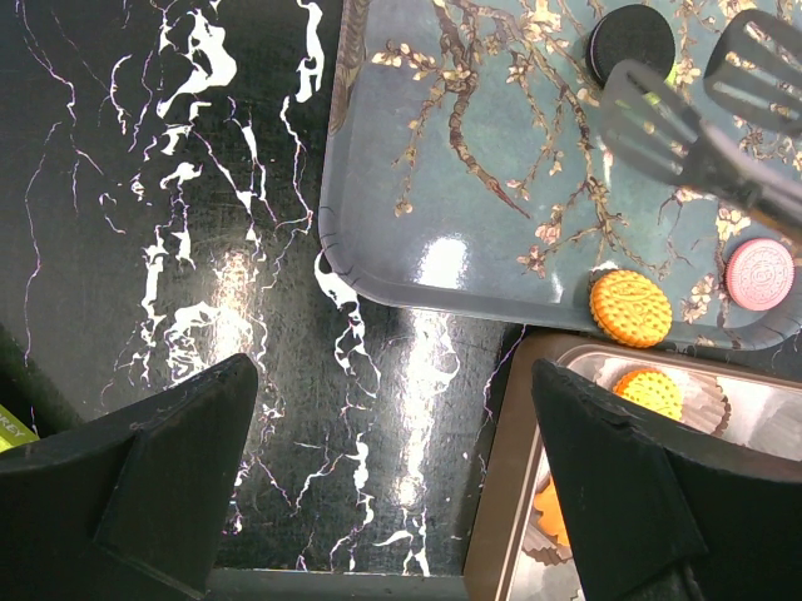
Question: Viewing the camera frame correctly, on which side of the gripper is the round orange cookie at (630,307), left or right?
Answer: Right.

Question: Which way should the round orange cookie at (630,307) slide to reach the farther side edge of the photo, left or right?
Answer: Left.

